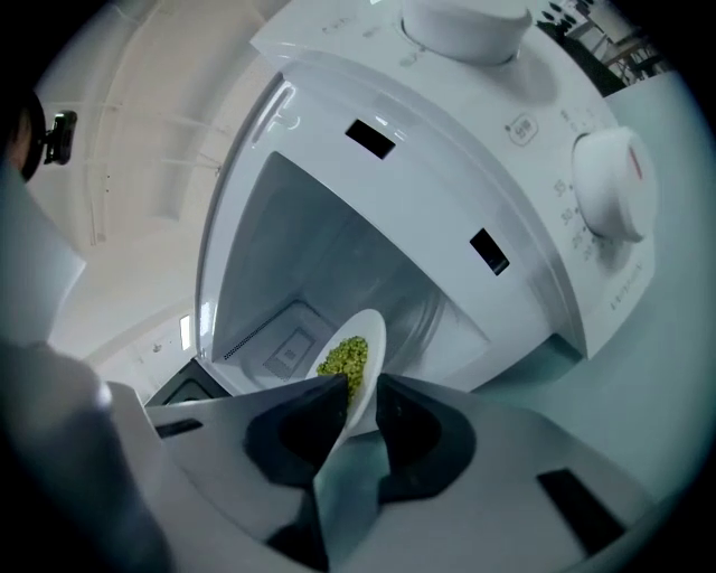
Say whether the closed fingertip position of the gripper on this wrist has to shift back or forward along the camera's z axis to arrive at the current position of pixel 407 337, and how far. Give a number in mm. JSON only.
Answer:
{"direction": "forward", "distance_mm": 72}

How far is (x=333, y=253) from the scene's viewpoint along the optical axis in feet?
1.23

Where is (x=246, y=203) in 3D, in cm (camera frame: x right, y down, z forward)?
(-7.2, -5.5, 8.9)

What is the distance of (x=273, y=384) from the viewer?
252mm

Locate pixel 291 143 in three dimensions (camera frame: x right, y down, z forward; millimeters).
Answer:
(-37, -78, 71)

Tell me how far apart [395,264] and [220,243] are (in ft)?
1.02

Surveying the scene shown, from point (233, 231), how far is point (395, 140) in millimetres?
114

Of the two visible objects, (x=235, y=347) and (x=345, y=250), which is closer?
(x=235, y=347)

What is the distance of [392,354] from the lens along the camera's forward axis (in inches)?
7.00

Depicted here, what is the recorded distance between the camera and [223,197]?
0.09m

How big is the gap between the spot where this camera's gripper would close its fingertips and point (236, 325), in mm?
199

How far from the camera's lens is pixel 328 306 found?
432 mm

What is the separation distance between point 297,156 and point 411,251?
0.260 ft

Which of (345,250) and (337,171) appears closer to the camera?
(337,171)

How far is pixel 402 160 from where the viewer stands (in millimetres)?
65

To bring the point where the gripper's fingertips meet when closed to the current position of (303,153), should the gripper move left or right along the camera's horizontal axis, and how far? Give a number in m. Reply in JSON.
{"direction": "left", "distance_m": 0.022}

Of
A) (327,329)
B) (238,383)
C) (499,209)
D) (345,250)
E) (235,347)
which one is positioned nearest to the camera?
(499,209)

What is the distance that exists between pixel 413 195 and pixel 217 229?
0.14 meters

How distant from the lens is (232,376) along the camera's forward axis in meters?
0.20

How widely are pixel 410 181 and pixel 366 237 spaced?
0.28m

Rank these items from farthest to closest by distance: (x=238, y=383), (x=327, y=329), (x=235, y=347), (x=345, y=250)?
(x=327, y=329) → (x=345, y=250) → (x=235, y=347) → (x=238, y=383)

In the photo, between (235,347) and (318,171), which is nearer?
(318,171)

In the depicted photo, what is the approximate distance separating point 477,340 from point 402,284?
0.876 feet

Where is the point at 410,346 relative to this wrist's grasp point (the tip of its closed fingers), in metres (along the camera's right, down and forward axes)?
(0.059, 0.007, 0.060)

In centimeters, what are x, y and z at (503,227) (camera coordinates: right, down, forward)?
(6.8, -2.9, 6.3)

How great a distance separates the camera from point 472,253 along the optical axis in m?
0.07

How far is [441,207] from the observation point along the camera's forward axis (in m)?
0.07
